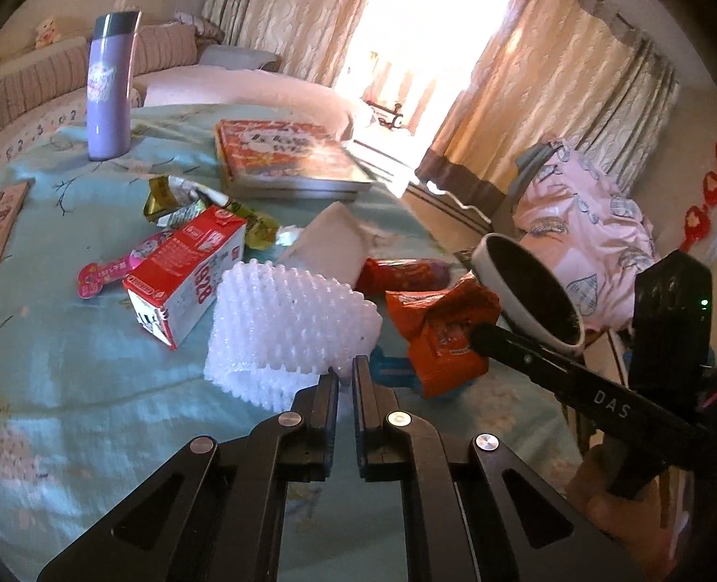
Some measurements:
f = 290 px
Depth of the spot at (517, 491) from the viewer? Measure in centimeters. Number only.
Answer:
4.9
So how far away from us is the spot at (545, 333) in this picture? Measure in centimeters. Number only.
Answer:
25.3
Locate the green-gold foil packet and estimate the distance from the camera (centimeters).
Answer:
(188, 201), 18.3 cm
